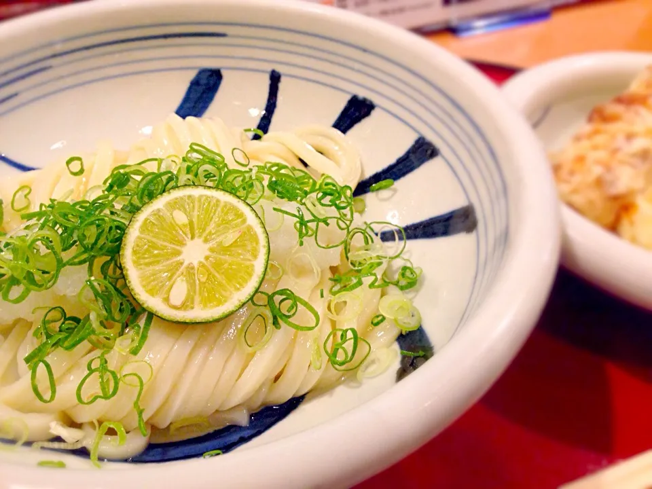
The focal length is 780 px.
Operator: Edge to edge, how wide is the sudachi citrus slice?
Robot: 1.5 in
